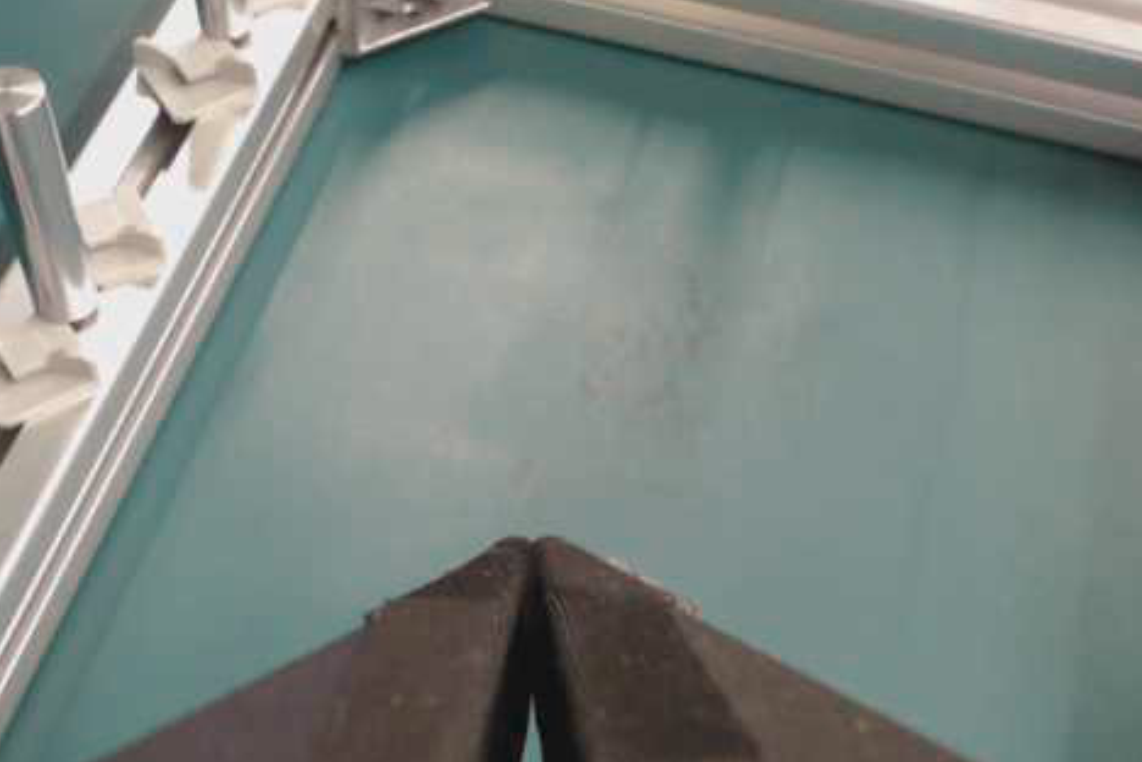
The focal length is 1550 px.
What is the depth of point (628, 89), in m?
0.362
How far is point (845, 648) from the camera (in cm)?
28.5
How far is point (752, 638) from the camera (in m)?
0.286
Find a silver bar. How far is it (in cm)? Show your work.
Position in the image: (10, 103)
Edge pixels: (4, 204), (67, 186)
Size in the image = √((67 − 4)² + (204 − 186)²) = 66 px
True size ≈ 1.1 cm
Distance from the camera = focal length × true size / size in the image = 1550 × 1.1 / 66 = 25.8 cm
